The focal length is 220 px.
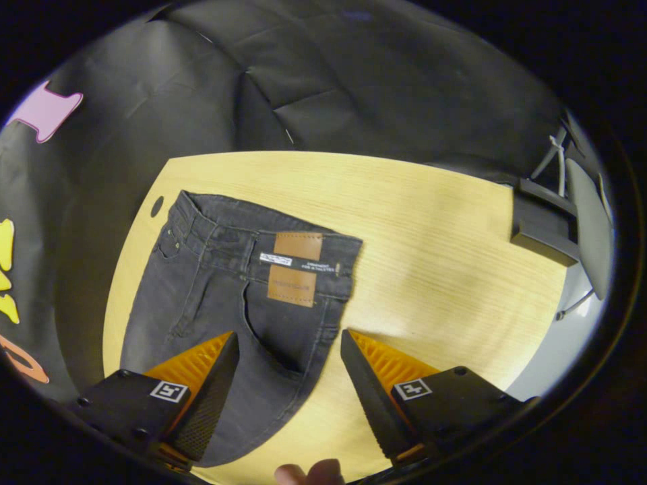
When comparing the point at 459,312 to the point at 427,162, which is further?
the point at 427,162

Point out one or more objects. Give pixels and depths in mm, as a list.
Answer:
- waist (261, 236): 194 mm

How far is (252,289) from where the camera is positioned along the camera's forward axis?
17.8 centimetres

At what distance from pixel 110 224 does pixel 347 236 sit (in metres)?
0.566

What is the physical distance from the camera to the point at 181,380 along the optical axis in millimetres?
62

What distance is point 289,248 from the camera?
0.176 m

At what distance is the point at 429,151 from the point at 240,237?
2.768 ft

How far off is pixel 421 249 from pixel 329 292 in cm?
7.8

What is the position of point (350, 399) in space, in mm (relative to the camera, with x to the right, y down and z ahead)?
(27, 136, 126)

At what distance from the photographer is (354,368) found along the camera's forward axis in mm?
107

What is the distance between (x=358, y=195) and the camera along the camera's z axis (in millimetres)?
187

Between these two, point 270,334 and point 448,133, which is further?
point 448,133

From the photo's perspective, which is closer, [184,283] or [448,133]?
[184,283]

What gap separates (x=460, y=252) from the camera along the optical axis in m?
0.140

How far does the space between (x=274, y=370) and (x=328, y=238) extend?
13.1cm

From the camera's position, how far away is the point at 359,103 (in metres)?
0.557

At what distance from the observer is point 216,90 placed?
1.309 feet

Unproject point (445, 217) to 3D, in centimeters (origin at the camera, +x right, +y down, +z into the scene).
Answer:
(9.8, -2.2, 15.2)
